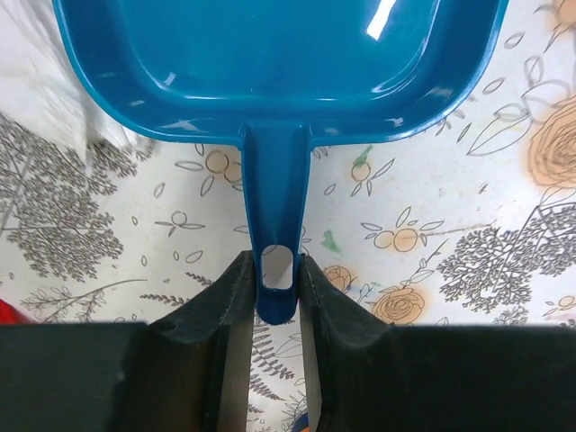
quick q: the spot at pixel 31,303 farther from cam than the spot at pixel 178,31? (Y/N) Y
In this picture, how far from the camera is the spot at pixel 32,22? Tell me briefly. 113 millimetres or so.
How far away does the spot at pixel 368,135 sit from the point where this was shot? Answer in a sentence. The spot at pixel 368,135 sits about 105 millimetres away.
